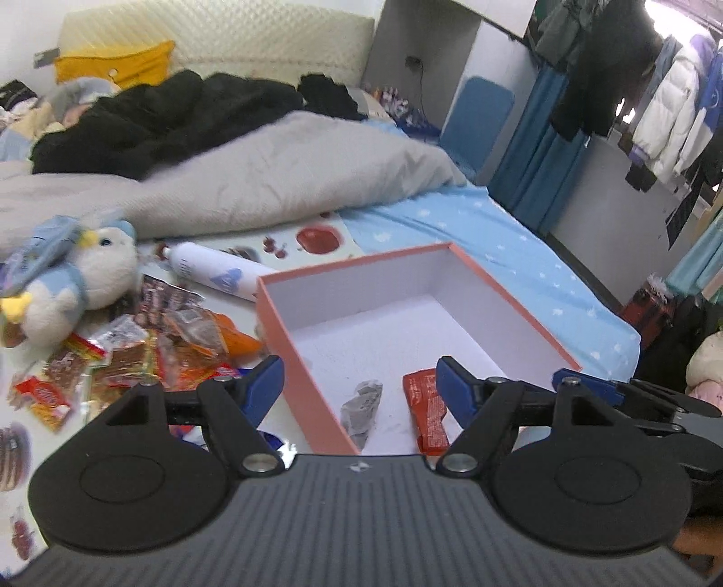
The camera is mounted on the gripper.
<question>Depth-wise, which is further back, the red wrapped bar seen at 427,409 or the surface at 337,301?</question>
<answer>the surface at 337,301</answer>
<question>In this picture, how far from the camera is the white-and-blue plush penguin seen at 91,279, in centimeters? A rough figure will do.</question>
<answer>35 centimeters</answer>
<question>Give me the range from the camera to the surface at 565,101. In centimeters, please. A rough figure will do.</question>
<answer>114 centimeters</answer>
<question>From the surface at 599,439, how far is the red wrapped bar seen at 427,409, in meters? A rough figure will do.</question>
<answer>0.37 meters</answer>
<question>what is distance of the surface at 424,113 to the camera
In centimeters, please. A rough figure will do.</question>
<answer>198 centimeters</answer>
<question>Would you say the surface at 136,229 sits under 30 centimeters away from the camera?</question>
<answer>no</answer>
